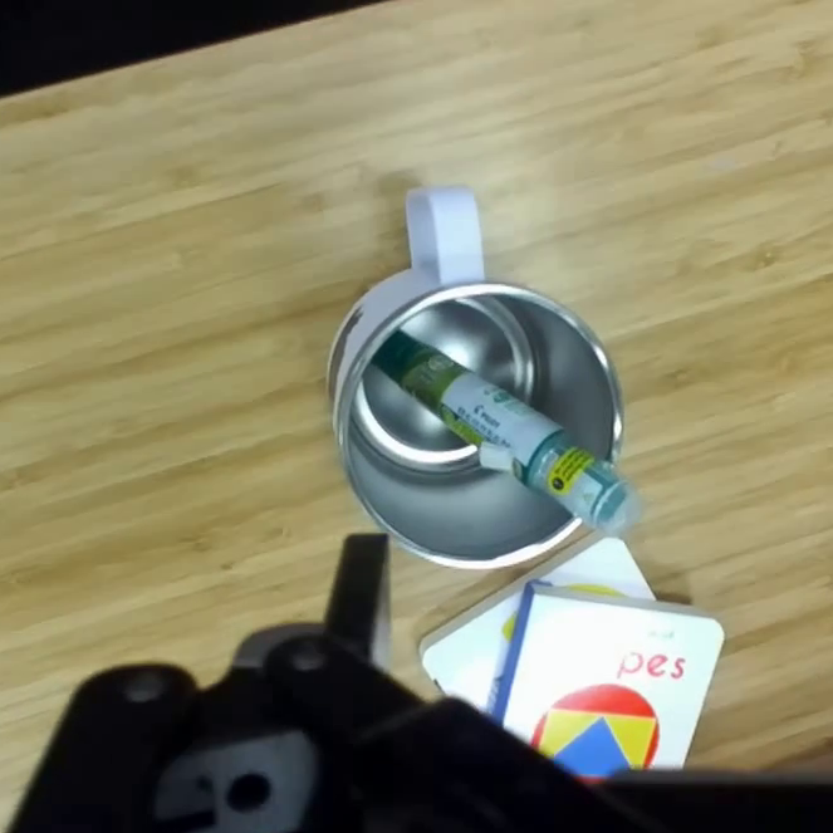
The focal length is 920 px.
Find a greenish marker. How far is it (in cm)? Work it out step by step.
Position in the image: (500, 420)
Endpoints: (484, 467), (523, 402)
Size in the image = √((523 - 484)² + (467 - 402)²) = 76 px
Physical size ≈ 2.4 cm
Distance = focal length × physical size / size in the image = 920 × 2.4 / 76 = 29.1 cm
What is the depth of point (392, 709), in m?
0.102
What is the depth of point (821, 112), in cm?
37.0
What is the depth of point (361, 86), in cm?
33.7
